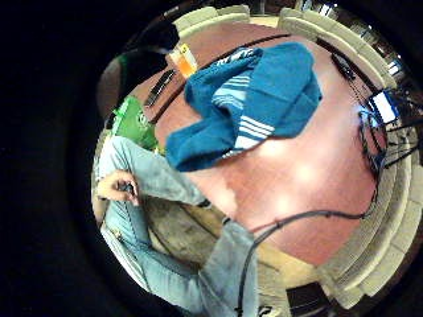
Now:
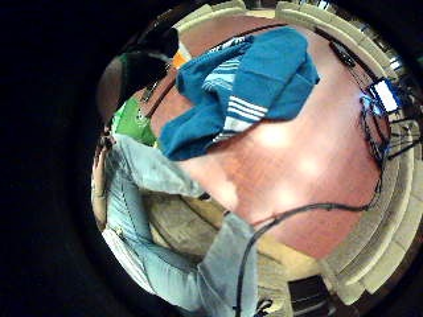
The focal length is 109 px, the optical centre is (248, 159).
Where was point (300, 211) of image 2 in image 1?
[300, 220]
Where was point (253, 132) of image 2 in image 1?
[259, 149]
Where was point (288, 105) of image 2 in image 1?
[293, 123]
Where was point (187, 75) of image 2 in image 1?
[195, 87]
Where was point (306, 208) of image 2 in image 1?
[305, 216]
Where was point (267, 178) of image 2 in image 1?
[270, 190]
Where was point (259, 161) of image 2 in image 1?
[263, 175]
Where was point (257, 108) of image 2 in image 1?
[264, 127]
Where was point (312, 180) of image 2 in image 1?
[312, 191]
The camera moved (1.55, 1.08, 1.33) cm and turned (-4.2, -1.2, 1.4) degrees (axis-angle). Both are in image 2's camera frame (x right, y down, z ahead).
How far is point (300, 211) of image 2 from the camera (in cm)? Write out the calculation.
In image 1: (300, 220)
Lens distortion: too large to triangulate
Depth ≈ 16.3 cm
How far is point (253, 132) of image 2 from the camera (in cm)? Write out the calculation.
In image 1: (259, 149)
Lens distortion: small
Corrected for the turn = (259, 149) rotated by (4.2, 1.2, -1.4) degrees = (261, 141)
Disparity in y = 141 - 132 = 9 px, too small to triangulate
Depth ≈ 17.9 cm
